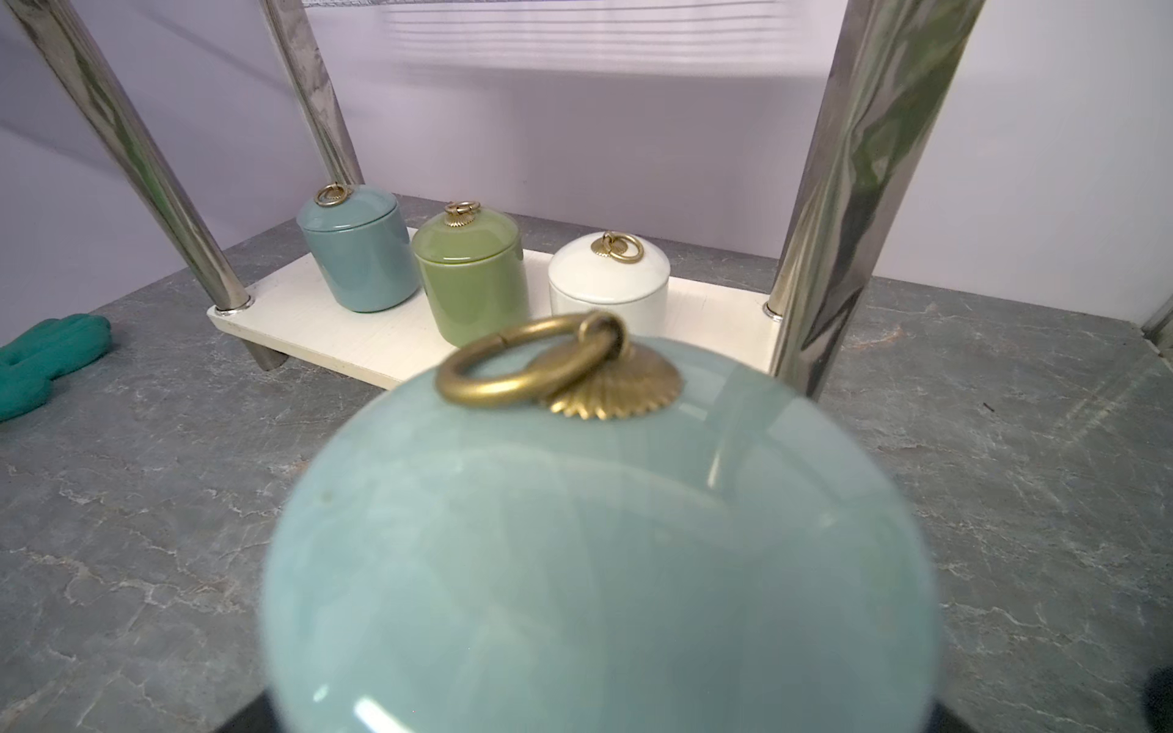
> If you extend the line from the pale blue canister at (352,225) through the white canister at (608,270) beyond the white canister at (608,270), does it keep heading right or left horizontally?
right
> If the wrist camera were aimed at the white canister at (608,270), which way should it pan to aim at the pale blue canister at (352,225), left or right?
left
